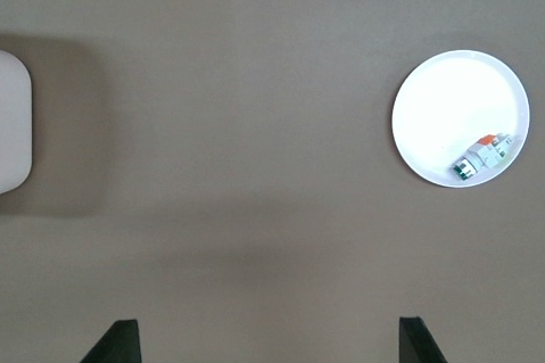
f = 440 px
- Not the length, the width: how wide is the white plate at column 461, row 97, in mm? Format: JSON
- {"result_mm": 184}
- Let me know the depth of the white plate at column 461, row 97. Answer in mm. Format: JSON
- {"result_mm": 601}
